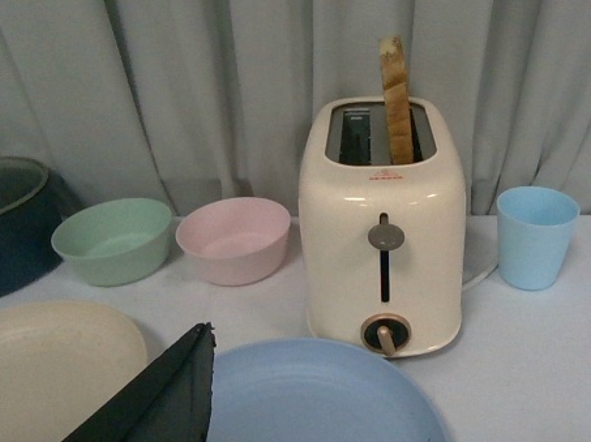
What's the fingertip-to-target distance if the target is the light blue plate at pixel [316, 430]? Answer in a sentence. -> From the fingertips, the distance to the light blue plate at pixel [316, 430] comes to 30.8 cm.
